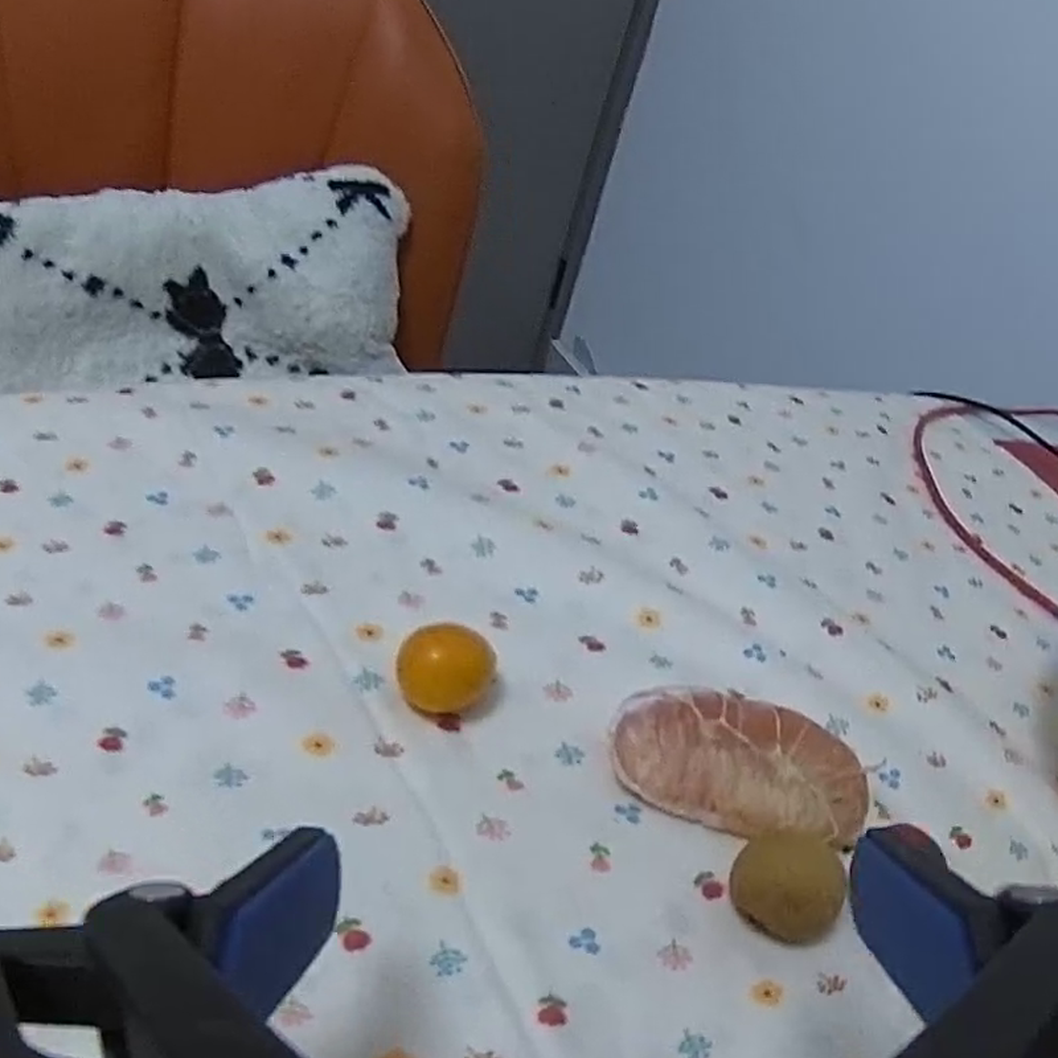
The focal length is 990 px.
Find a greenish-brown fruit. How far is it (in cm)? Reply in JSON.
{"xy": [784, 874], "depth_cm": 22.3}
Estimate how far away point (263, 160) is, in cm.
68.1
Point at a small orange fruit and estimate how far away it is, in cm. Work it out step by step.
Position in the image: (447, 665)
Edge pixels: (396, 669), (495, 669)
Span in the image = 495 - 396 = 99 px
Real span ~ 2.6 cm
Distance = focal length * real span / span in the image = 990 * 2.6 / 99 = 26.0 cm
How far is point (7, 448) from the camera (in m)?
0.29
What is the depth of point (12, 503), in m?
0.28
